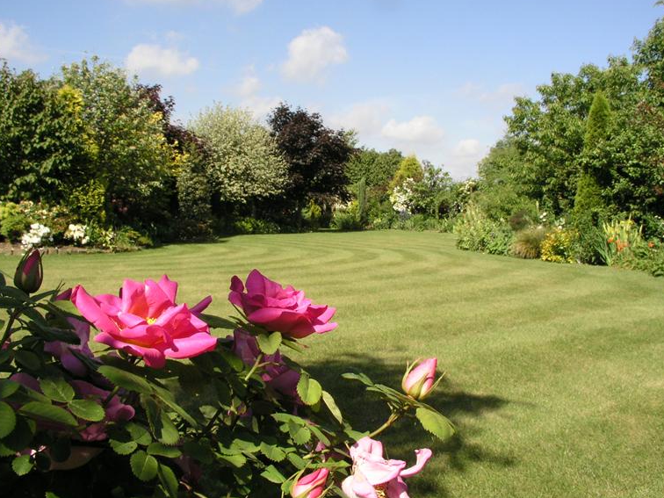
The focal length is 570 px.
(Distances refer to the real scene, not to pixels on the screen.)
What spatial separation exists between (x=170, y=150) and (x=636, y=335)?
16.3 meters

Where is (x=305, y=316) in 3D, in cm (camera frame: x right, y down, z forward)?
(-5, 12, 99)

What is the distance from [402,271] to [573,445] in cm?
768

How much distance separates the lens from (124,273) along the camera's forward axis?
33.5 feet

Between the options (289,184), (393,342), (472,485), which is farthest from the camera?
(289,184)

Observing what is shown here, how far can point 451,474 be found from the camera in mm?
3303

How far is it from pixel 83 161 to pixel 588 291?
1236cm

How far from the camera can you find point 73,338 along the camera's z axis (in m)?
0.92

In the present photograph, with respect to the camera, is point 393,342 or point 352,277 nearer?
point 393,342

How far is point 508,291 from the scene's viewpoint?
9403 millimetres

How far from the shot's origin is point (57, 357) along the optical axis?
0.98 metres

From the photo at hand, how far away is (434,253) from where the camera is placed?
50.0 ft

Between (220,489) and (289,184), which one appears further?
(289,184)

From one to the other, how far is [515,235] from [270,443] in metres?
15.5

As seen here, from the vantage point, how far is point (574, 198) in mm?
16651

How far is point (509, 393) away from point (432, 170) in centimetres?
2812

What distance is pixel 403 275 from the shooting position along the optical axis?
10890mm

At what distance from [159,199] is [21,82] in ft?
17.4

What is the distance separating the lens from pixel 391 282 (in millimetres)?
10004

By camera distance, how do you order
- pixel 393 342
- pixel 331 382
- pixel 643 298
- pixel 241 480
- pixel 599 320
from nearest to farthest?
pixel 241 480 < pixel 331 382 < pixel 393 342 < pixel 599 320 < pixel 643 298

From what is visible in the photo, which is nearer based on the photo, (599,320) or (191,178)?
(599,320)

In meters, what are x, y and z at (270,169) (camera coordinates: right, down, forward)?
(-2.82, -3.65, 26.43)

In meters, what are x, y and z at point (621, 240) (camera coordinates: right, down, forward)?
(6.49, -0.20, 12.98)
